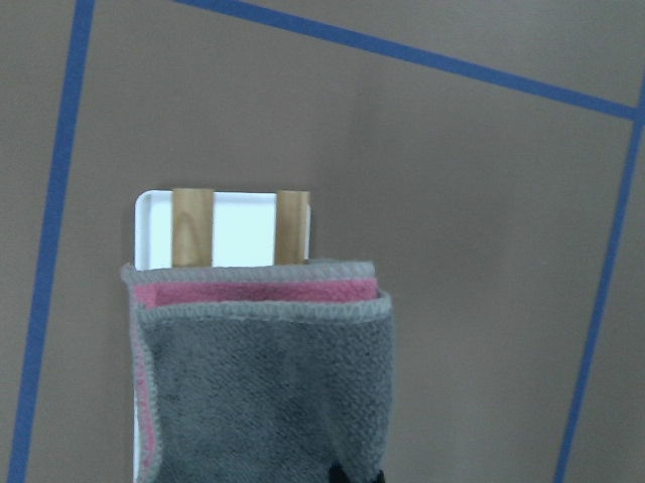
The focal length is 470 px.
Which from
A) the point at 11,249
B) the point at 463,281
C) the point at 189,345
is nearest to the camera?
the point at 189,345

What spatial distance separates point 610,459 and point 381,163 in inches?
12.62

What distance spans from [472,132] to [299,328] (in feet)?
0.801

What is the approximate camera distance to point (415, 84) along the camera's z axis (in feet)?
1.053

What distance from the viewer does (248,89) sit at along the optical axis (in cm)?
29.6

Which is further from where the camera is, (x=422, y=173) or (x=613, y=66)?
(x=613, y=66)

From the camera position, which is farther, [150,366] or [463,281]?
[463,281]

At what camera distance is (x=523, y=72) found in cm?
33.9

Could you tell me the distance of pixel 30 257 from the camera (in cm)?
27.6

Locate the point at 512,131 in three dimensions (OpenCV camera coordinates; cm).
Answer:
(13.8, -8.2, 34.2)

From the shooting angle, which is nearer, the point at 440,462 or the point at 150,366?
the point at 150,366

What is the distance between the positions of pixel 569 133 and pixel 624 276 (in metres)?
0.126

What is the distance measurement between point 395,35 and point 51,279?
0.267 metres

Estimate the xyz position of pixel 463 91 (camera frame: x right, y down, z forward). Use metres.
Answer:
(0.098, -0.108, 0.330)

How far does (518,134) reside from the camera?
343 mm

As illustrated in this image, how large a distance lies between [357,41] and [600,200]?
22.5 centimetres

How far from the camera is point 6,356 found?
278 mm

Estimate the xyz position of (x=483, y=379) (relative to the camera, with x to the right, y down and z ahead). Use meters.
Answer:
(0.122, 0.103, 0.357)

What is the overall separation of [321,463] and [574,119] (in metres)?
0.319

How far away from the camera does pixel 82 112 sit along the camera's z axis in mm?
275

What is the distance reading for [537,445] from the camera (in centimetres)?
37.5

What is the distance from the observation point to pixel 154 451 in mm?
164

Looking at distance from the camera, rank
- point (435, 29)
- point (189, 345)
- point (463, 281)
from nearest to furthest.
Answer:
point (189, 345) → point (435, 29) → point (463, 281)
